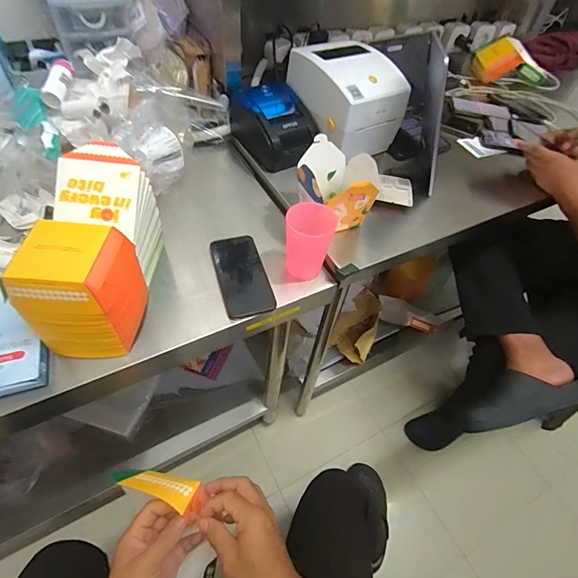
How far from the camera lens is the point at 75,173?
0.483 m

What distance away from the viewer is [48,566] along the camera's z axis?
0.610m

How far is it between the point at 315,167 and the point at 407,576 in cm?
111.2

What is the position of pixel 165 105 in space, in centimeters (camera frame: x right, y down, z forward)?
(-23.2, -34.5, 68.4)

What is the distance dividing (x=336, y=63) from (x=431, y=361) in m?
1.036

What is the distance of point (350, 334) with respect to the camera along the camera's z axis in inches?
46.92

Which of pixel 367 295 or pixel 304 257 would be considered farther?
pixel 367 295

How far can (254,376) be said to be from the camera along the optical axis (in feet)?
3.826

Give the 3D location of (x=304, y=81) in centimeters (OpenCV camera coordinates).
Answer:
(3.2, -43.2, 75.6)

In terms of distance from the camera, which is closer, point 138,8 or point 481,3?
point 138,8

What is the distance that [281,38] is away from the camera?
1009 millimetres

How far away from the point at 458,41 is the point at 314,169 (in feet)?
3.475

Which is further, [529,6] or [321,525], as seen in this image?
[529,6]

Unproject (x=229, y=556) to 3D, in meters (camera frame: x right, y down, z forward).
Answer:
(-0.066, 0.297, 0.403)

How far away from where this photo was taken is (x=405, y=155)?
891mm

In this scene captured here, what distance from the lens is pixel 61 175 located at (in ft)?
1.589

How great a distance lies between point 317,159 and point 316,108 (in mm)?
174

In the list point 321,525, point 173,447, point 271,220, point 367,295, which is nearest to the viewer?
point 321,525

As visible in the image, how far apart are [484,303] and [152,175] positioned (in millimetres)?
777

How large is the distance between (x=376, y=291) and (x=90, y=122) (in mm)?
1006

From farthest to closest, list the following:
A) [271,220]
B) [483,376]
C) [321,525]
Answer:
[483,376] → [271,220] → [321,525]

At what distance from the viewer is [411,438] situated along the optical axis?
1227 mm

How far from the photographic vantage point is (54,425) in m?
0.909
